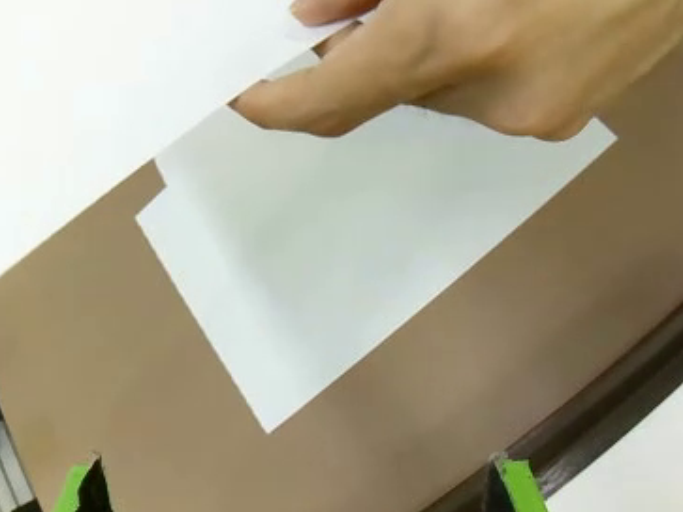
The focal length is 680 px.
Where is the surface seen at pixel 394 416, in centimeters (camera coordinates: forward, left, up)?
(40.8, -3.3, -9.8)

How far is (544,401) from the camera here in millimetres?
378

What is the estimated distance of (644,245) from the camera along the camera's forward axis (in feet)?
1.250

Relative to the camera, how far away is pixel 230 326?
0.465 metres

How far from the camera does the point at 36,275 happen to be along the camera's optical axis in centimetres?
54.4

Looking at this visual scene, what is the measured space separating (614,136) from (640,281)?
0.310 ft

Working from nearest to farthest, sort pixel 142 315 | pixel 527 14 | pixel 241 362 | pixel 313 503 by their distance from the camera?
pixel 527 14 < pixel 313 503 < pixel 241 362 < pixel 142 315

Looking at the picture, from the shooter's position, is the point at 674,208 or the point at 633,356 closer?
the point at 633,356

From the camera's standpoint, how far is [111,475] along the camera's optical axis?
46.7 cm

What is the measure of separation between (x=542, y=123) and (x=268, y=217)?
1.048 ft

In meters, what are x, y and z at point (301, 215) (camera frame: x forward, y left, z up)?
(0.467, 0.027, 0.028)

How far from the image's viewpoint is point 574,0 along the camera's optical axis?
6.08 inches

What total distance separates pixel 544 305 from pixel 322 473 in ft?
0.563

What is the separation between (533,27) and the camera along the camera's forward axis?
156 mm

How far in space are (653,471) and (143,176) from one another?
1.402 ft

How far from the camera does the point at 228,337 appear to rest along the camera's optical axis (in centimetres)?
46.3

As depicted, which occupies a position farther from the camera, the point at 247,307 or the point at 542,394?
the point at 247,307

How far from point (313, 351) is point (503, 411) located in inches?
5.06

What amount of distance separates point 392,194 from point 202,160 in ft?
0.516

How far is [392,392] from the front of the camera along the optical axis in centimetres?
41.2

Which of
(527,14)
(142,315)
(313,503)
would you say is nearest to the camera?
(527,14)

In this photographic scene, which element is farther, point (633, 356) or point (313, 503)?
point (313, 503)

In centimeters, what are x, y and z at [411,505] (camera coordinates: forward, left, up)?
(38.9, -4.3, -14.9)
